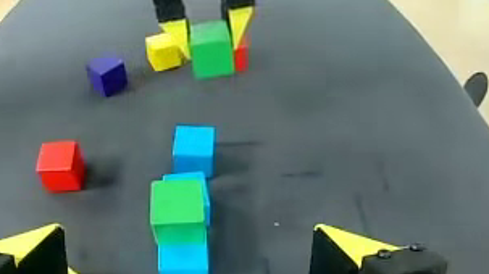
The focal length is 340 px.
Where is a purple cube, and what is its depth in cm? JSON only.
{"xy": [105, 73], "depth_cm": 32.9}
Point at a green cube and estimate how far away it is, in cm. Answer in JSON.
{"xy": [210, 37], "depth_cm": 24.2}
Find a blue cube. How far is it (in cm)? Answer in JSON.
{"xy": [196, 139], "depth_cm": 26.3}
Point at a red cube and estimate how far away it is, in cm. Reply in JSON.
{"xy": [58, 163], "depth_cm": 24.6}
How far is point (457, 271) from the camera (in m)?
0.19
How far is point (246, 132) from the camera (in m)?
0.31
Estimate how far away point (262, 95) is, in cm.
34.4
